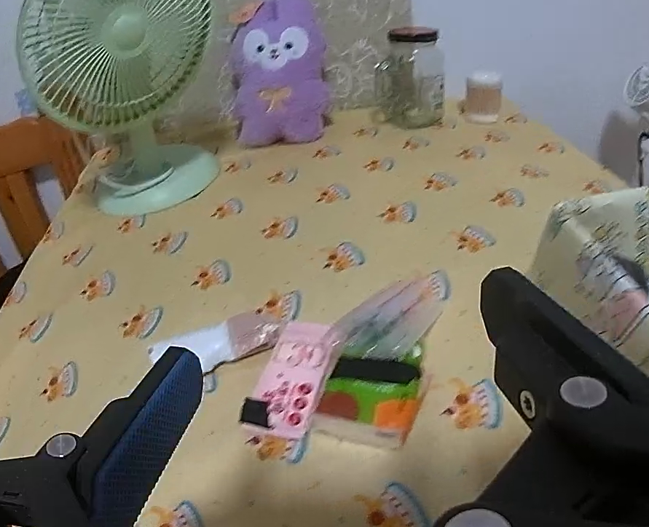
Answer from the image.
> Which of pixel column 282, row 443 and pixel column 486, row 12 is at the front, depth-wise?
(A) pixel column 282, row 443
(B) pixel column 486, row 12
A
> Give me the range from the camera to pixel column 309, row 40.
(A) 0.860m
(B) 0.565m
B
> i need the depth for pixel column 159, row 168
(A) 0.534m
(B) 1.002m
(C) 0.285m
A
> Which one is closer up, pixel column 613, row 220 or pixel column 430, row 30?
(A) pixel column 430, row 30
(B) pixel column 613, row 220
B
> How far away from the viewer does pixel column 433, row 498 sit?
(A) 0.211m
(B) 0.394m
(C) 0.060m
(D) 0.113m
A
